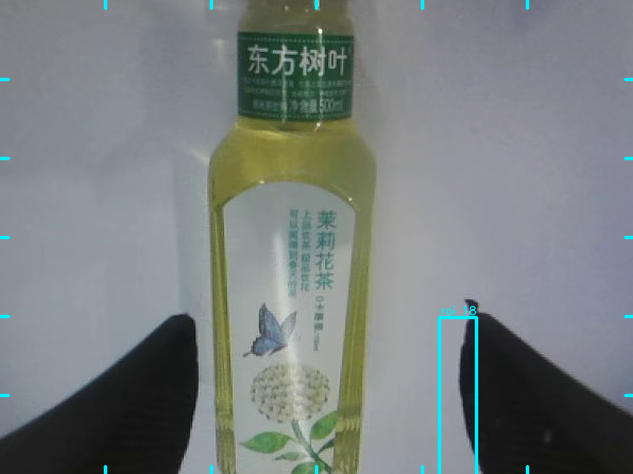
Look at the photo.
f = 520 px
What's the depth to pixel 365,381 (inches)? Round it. 10
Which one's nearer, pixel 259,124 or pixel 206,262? pixel 259,124
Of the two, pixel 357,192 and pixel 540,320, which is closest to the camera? pixel 357,192
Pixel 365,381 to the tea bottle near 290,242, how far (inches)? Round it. 5
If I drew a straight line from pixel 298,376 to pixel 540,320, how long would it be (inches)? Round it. 5
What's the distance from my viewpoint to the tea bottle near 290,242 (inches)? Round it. 7
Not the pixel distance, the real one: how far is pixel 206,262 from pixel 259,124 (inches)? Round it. 4
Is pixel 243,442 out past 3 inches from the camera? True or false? true
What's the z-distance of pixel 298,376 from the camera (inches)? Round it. 7
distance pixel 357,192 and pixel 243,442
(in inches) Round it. 4
